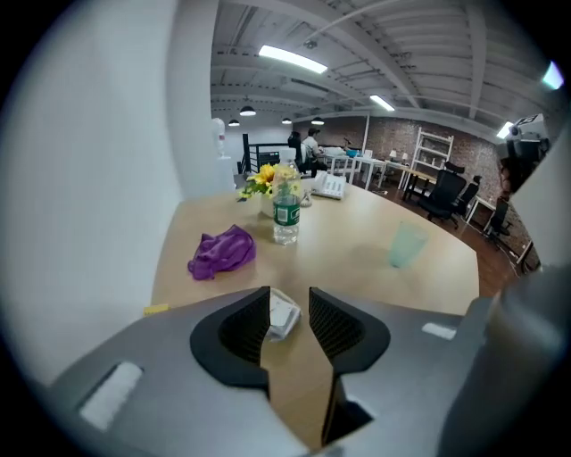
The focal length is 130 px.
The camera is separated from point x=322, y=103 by 395.9 cm.
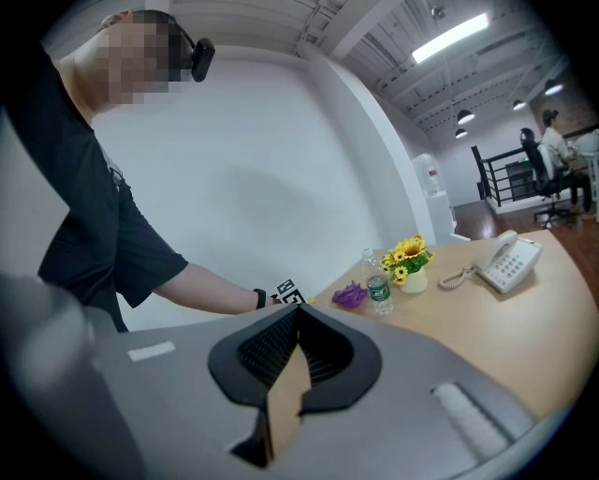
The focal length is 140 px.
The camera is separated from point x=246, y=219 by 59.5 cm.
